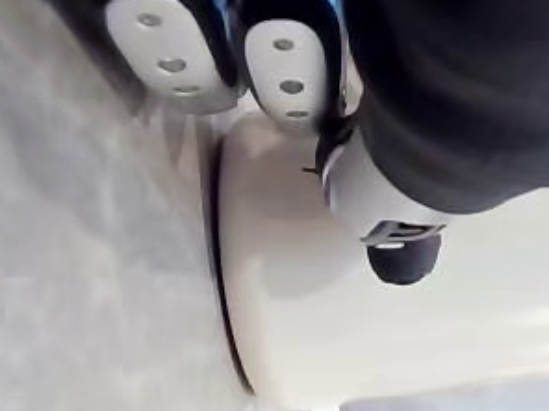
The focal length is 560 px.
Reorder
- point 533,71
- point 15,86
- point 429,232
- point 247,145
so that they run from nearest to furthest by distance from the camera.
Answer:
1. point 533,71
2. point 15,86
3. point 429,232
4. point 247,145

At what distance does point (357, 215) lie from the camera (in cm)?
11.1

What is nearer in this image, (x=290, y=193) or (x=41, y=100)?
(x=41, y=100)

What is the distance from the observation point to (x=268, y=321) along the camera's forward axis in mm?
148

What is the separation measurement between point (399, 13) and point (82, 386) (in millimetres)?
68

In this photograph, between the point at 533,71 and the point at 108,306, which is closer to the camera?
the point at 533,71

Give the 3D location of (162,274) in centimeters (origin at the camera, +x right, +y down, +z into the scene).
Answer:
(-2.1, 1.3, 11.9)

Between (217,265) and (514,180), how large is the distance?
9.4 centimetres

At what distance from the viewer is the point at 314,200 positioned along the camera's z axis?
146 millimetres

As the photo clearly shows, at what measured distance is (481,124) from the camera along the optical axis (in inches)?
2.60

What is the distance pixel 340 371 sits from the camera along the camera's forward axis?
0.15 m

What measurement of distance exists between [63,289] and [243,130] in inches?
3.27

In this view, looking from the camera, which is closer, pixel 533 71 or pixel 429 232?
pixel 533 71

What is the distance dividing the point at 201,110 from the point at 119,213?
2.9 centimetres

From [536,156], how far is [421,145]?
1.5cm

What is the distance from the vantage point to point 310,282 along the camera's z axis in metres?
0.14

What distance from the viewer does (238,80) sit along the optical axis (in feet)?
0.38

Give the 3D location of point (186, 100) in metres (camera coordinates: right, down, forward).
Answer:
(-0.017, -0.021, 0.117)

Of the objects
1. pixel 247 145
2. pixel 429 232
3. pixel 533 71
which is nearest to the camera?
pixel 533 71

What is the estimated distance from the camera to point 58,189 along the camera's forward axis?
3.38 inches

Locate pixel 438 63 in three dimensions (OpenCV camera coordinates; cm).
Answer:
(1.8, -1.6, 6.1)

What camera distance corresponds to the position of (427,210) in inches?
3.75

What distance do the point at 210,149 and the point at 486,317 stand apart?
0.08m
